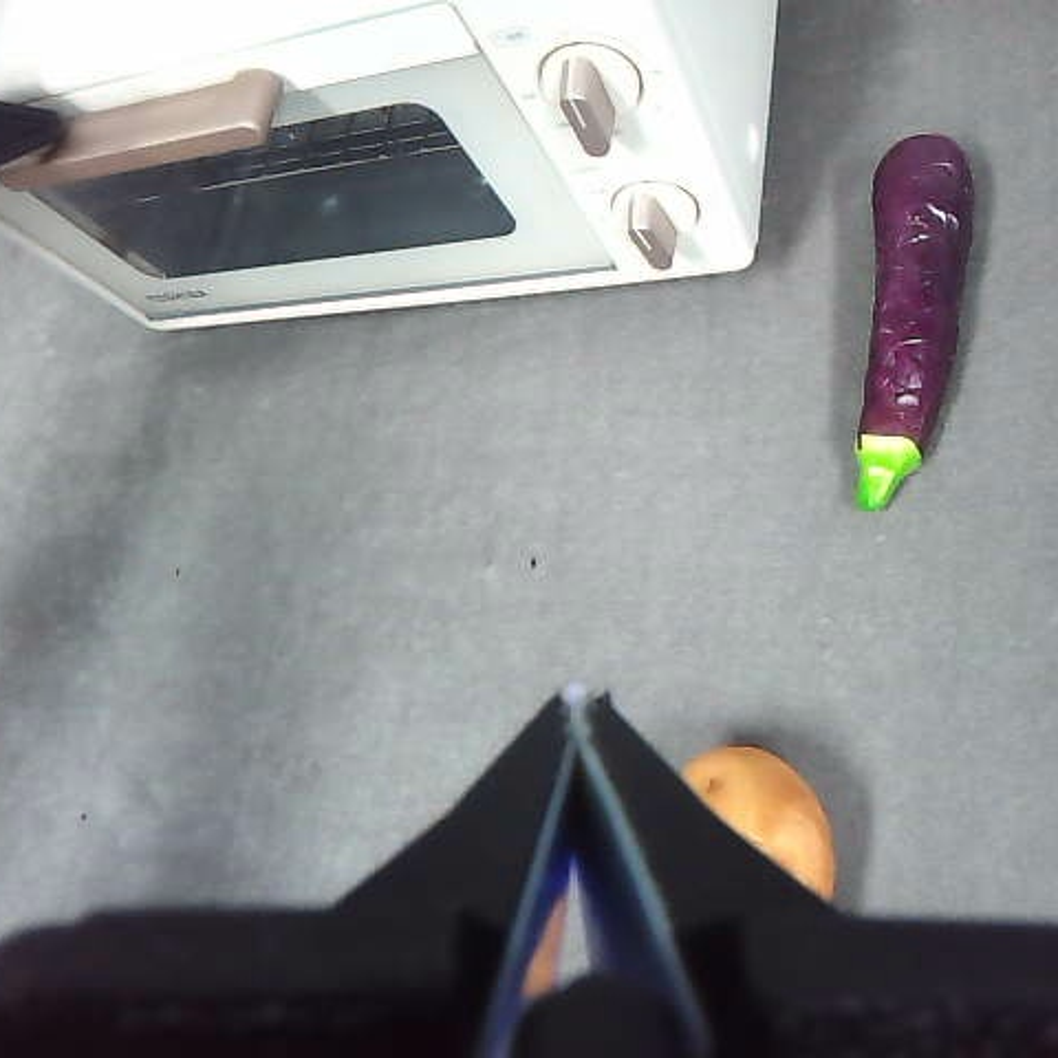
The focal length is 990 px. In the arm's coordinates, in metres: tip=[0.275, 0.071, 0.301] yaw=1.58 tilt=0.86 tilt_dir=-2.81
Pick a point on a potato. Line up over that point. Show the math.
Potato: pixel (768, 814)
Spot straight below the gripper: (841, 891)
Gap right in the picture ≈ -0.017 m
Gap up in the picture ≈ 0.022 m
Picture right, in the arm's axes = (cos(yaw), sin(yaw)) = (cos(1.58), sin(1.58)) = (-0.009, 1.000)
Picture up, in the arm's axes = (-sin(yaw), cos(yaw)) = (-1.000, -0.009)
Move = gap right × picture right + gap up × picture up = -0.017 × (-0.009, 1.000) + 0.022 × (-1.000, -0.009) = (-0.022, -0.017) m
New position = tip + move = (0.275, 0.071) + (-0.022, -0.017) = (0.253, 0.054) m
Distance to move = √((-0.022)² + (-0.017)²) = 0.028 m
Lined up before moving (within 0.02 m)? 0.028 ≥ 0.02, so no
